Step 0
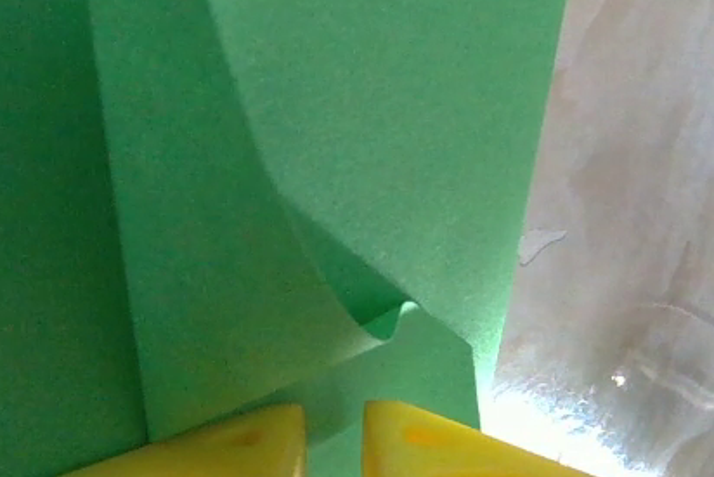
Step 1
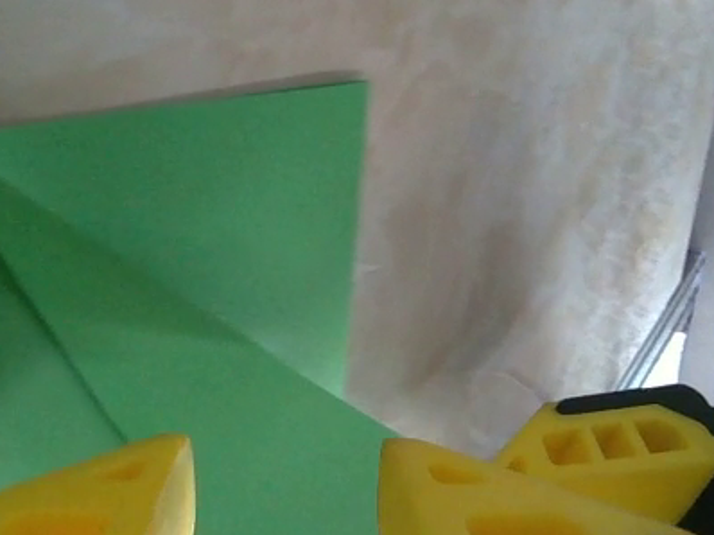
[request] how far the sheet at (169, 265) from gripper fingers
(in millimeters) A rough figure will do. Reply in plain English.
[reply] Approximately 43 mm.
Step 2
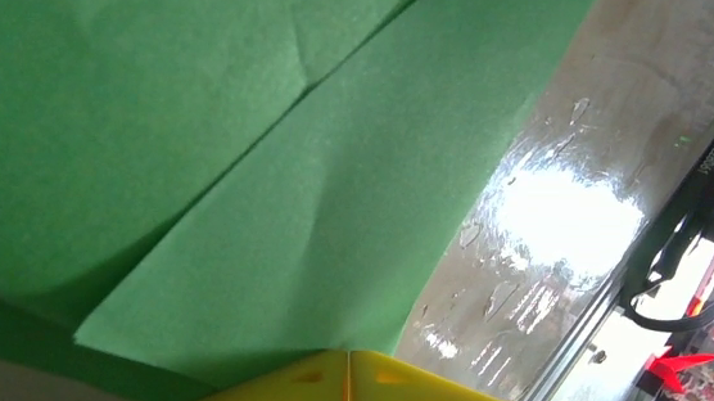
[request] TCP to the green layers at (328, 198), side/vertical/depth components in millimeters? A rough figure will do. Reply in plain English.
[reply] It's 3 mm left, 40 mm up and 6 mm back.
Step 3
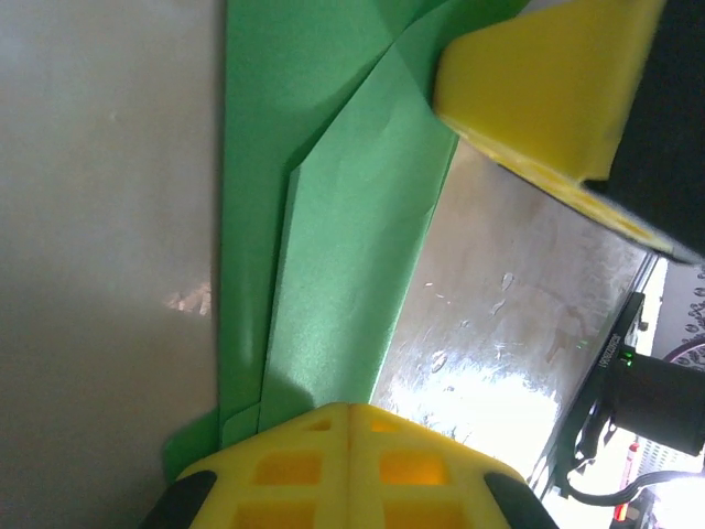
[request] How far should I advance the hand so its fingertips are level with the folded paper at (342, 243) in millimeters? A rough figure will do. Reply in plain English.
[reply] Estimated 10 mm.
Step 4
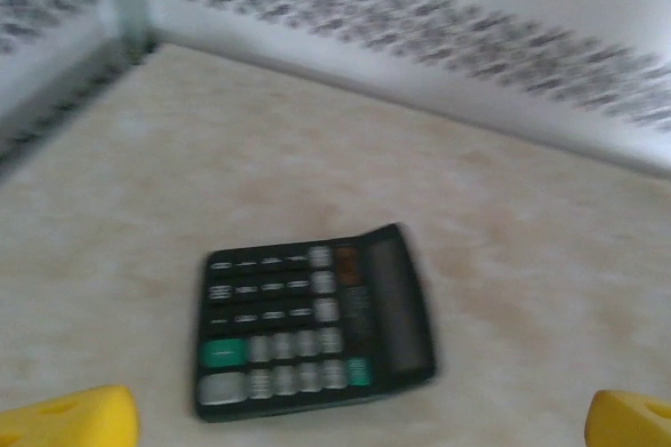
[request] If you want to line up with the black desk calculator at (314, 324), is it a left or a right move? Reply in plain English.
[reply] Should be left.
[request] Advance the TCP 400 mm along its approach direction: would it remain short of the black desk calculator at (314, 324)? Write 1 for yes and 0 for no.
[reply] 0
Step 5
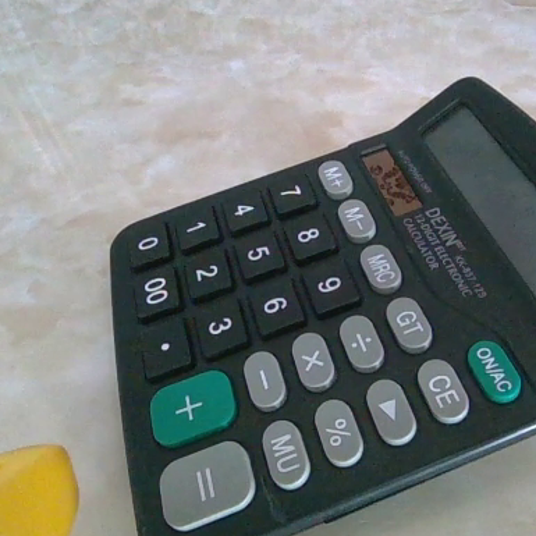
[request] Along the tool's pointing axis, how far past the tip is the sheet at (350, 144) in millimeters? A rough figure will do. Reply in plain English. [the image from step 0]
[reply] 7 mm in the pointing direction.
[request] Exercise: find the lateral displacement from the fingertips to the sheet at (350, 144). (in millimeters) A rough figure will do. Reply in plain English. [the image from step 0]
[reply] Estimate: 3 mm right.
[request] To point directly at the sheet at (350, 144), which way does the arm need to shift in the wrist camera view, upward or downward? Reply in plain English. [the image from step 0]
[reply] Up, as the camera sees it.
